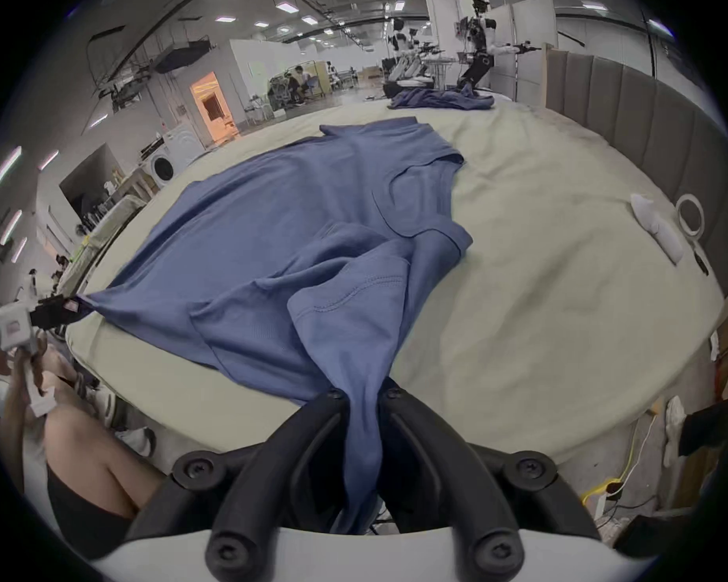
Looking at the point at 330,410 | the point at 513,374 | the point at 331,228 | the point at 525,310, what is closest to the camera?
the point at 330,410

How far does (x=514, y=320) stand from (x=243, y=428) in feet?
0.615

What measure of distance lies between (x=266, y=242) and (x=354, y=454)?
0.184 metres

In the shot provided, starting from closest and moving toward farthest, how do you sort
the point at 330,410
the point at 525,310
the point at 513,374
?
1. the point at 330,410
2. the point at 513,374
3. the point at 525,310

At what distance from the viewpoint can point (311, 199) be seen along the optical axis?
217mm

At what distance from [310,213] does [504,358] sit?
0.199 meters

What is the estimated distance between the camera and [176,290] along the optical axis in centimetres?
19.6

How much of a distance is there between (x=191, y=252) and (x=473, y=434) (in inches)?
12.81

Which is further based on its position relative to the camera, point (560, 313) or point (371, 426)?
point (560, 313)

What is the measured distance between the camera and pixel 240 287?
0.147 meters

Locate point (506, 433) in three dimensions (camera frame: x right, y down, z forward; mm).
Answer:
(75, 76, 88)

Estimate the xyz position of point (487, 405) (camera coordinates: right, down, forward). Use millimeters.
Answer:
(67, 62, 99)

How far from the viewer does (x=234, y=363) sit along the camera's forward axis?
0.418ft

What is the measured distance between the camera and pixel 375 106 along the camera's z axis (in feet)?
1.965

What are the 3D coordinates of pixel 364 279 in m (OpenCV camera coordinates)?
(0.000, -0.006, 0.129)

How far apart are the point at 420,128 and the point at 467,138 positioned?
0.278 feet

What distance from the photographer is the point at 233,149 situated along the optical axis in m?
0.632

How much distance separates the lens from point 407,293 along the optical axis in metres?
0.125

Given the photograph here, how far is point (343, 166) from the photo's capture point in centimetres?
26.6

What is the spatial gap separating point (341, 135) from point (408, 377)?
15.90 inches

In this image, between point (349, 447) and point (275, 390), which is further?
point (275, 390)

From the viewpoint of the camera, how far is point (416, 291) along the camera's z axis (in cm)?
12.9

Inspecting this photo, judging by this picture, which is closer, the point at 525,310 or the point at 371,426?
the point at 371,426
